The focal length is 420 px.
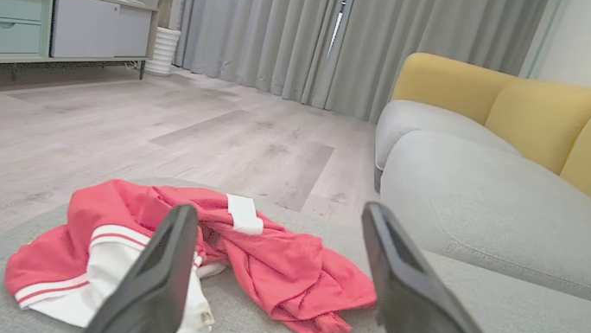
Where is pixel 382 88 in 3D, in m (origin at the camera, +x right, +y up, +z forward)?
(0.731, 0.652, 3.634)

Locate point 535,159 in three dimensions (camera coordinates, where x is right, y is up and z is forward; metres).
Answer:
(0.993, 0.027, 1.785)

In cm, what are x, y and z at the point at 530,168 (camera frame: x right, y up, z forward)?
(74.6, -0.7, 136.4)

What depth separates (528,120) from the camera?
2020mm

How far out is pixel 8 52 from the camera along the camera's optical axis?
178.4cm

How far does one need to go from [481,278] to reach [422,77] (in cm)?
251.8

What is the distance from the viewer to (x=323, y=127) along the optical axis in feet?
9.587

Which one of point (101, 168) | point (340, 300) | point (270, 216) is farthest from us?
point (101, 168)

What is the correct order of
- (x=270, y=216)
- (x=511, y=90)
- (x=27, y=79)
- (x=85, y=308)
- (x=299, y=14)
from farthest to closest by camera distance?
(x=299, y=14), (x=511, y=90), (x=27, y=79), (x=270, y=216), (x=85, y=308)

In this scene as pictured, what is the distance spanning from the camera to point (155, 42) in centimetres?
287.0

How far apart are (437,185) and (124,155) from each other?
110.4 cm

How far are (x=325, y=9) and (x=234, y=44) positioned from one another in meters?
0.832

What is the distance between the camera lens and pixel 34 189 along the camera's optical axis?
1109 millimetres

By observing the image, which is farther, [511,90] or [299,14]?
[299,14]

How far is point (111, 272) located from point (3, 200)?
3.230 ft

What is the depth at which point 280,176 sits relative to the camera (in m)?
1.750

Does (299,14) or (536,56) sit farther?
(299,14)

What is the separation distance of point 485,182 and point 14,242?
919mm

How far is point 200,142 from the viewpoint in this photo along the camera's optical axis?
190.3 centimetres

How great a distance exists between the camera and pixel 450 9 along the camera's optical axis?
11.191 ft

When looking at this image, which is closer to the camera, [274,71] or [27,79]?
[27,79]

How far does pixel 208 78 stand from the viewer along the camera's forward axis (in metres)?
3.702

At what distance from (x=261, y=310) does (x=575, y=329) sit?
11.85 inches
